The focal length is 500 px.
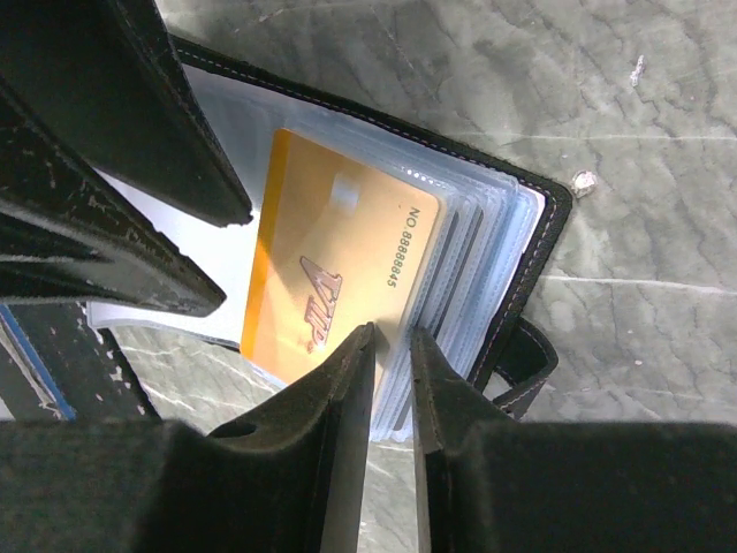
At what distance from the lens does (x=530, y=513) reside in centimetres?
2.9

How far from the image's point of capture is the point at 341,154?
0.14m

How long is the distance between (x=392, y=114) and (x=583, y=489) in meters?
0.13

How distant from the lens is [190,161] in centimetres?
13.4

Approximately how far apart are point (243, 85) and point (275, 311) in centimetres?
7.0

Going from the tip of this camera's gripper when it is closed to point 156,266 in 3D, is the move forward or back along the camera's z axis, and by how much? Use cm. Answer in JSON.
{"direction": "back", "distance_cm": 3.6}

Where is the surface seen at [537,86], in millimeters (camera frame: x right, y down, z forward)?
(44, -49, 127)

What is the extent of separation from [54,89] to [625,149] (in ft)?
0.45

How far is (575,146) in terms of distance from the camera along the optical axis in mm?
127

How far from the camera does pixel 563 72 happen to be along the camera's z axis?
0.401 feet

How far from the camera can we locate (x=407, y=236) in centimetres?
13.5

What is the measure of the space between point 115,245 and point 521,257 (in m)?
0.10

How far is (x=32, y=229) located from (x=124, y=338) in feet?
0.51

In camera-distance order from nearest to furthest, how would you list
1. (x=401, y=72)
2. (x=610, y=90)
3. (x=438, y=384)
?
1. (x=438, y=384)
2. (x=610, y=90)
3. (x=401, y=72)

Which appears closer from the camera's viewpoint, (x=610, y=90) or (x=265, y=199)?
(x=610, y=90)

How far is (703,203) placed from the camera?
0.389 ft

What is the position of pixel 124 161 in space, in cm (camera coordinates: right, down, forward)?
(-6.4, -3.0, 13.8)

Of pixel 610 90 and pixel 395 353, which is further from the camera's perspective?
pixel 395 353

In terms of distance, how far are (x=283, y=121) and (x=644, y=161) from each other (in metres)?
0.10

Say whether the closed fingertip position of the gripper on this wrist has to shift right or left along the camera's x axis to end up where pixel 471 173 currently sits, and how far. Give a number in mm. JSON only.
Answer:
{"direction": "right", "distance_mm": 22}

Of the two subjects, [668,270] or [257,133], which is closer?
[668,270]

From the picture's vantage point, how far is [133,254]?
0.352ft

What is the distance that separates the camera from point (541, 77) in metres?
0.12

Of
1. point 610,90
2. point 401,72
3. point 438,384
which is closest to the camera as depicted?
point 438,384

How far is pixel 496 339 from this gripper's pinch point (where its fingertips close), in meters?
0.03

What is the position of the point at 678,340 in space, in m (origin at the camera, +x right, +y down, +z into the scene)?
(0.087, 0.018, 0.133)

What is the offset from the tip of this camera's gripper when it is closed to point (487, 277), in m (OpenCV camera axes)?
(0.028, -0.018, -0.006)
